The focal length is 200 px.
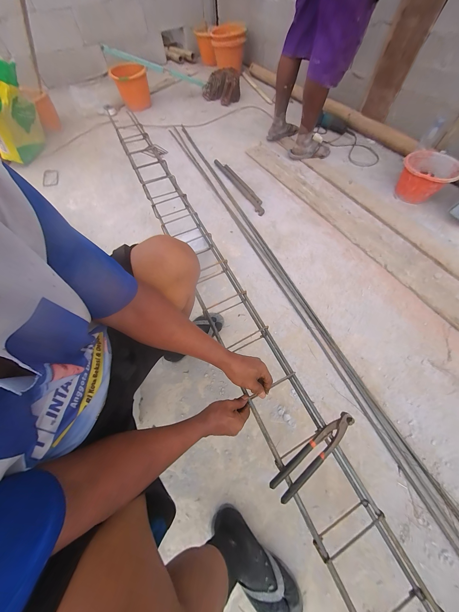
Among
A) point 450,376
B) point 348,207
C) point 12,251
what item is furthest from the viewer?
point 348,207

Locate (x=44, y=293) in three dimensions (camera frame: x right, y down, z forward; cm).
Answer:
(-19.0, -1.3, 20.8)

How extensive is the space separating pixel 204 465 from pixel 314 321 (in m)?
0.62

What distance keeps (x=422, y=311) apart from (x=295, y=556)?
0.91 meters

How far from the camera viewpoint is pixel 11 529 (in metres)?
0.20

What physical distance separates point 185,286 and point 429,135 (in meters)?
1.60

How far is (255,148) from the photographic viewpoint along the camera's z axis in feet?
4.92

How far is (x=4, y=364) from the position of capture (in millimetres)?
174

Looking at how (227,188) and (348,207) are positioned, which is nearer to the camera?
(348,207)

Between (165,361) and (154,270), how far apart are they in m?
0.49

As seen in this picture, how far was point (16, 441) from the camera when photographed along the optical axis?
0.646ft

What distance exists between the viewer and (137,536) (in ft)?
0.91

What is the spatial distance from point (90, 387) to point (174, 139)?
2050 millimetres

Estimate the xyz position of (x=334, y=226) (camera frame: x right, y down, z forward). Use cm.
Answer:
(55.7, -42.3, 107.9)

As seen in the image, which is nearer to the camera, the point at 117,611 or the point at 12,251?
the point at 12,251

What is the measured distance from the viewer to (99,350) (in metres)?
0.33

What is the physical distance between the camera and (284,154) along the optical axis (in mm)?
1381

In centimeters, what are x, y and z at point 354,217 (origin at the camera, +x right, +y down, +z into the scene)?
(66.5, -47.1, 108.2)

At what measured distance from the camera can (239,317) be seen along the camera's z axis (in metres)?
0.82

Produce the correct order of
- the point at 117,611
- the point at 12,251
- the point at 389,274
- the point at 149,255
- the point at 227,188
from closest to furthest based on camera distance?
the point at 12,251 < the point at 117,611 < the point at 149,255 < the point at 389,274 < the point at 227,188

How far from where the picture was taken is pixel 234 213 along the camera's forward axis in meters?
1.17

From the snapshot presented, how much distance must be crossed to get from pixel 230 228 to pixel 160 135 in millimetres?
1394

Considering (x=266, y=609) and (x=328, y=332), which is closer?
(x=266, y=609)
